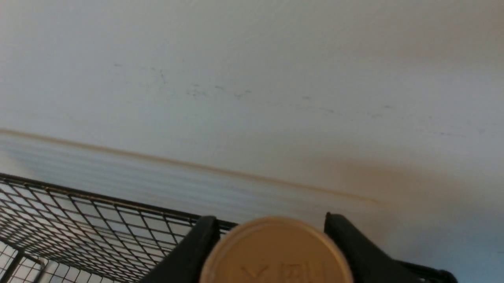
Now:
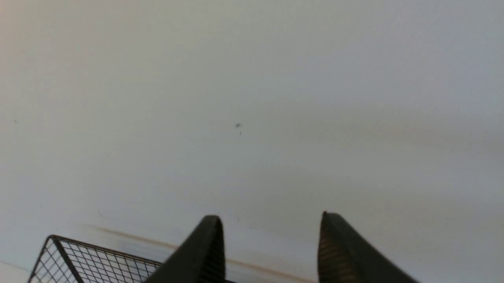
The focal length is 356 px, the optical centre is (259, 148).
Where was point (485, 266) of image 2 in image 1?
out of view
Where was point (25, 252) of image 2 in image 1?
out of view
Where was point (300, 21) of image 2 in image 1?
out of view
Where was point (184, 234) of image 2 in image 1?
[104, 133]
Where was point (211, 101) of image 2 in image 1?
out of view
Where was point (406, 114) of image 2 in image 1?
out of view
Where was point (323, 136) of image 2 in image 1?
out of view
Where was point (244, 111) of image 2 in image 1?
out of view
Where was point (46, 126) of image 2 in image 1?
out of view
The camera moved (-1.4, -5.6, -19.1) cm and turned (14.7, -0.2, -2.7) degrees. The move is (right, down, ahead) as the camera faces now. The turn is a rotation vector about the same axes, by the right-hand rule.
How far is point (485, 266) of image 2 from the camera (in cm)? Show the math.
Match in image 1: out of view, so can't triangulate
Depth by eye ≈ 30.4 cm
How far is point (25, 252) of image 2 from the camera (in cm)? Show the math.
Match in image 1: out of view, so can't triangulate
Depth by eye ≈ 61.6 cm
